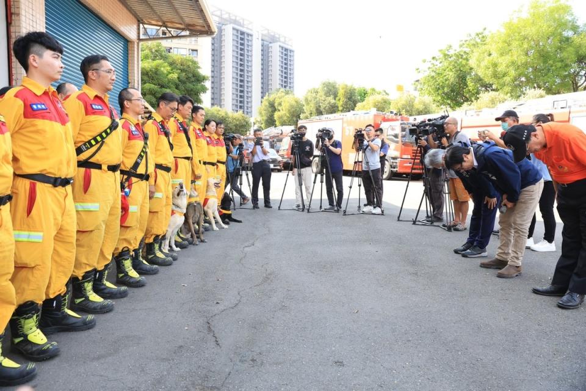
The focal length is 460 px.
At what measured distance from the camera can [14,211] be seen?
2.90 meters

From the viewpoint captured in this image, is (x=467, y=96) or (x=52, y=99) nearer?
(x=52, y=99)

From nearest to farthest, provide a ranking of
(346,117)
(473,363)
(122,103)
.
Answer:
(473,363) < (122,103) < (346,117)

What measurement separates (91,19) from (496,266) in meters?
8.99

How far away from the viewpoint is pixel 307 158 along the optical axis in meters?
10.8

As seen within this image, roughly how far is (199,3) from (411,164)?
11981 millimetres

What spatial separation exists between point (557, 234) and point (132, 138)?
279 inches

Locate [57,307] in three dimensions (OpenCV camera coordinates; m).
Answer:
(-1.80, 0.86, 3.49)

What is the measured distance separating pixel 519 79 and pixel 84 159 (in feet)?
99.3

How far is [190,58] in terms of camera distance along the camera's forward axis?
1293 inches

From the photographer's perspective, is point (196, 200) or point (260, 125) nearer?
point (196, 200)

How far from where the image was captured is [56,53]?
128 inches

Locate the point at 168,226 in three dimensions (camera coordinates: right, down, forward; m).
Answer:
(-1.66, 0.42, 6.09)

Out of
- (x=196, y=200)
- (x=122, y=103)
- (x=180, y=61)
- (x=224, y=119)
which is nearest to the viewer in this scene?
(x=122, y=103)

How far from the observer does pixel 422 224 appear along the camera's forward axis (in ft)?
28.6

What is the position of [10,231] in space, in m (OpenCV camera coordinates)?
(-1.66, 0.21, 2.68)

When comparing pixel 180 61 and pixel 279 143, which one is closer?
pixel 180 61

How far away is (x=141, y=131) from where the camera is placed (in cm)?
478

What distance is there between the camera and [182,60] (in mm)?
32125

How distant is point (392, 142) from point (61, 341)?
18256mm

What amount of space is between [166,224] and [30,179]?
268 centimetres

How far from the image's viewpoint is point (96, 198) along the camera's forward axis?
3736 mm

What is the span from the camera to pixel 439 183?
8945mm
